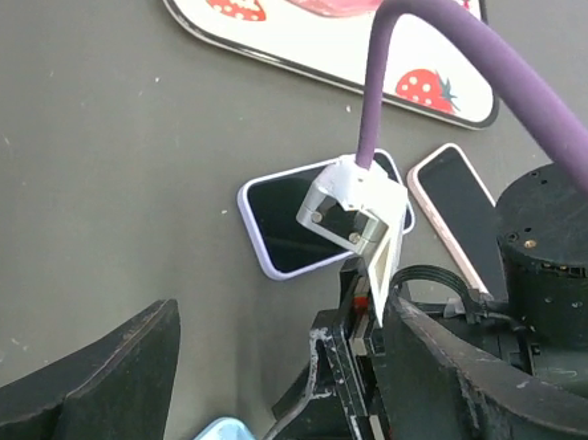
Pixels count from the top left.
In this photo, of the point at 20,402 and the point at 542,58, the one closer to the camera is the point at 20,402.
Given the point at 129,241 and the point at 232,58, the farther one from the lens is the point at 232,58.
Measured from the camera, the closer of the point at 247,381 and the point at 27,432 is the point at 27,432.
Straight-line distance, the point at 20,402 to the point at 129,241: 26.5 cm.
